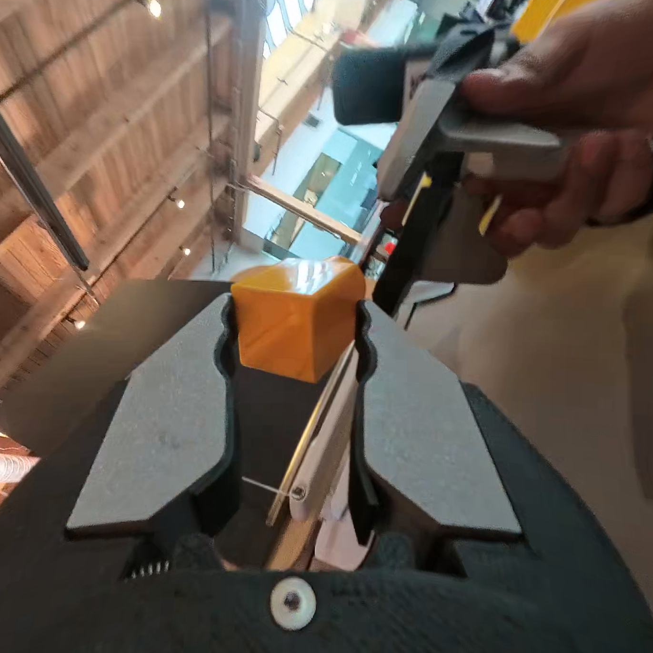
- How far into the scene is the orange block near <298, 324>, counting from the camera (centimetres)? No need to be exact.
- 12 cm from the camera.
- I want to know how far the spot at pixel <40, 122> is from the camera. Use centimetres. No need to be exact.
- About 287 cm.
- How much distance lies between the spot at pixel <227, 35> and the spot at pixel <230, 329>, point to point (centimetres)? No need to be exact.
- About 571 cm, straight-line.
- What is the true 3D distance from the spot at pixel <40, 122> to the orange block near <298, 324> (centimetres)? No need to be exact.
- The distance is about 389 cm.
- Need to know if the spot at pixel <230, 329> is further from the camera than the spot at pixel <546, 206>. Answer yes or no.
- No
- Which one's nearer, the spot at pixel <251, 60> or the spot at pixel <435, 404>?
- That would be the spot at pixel <435, 404>.
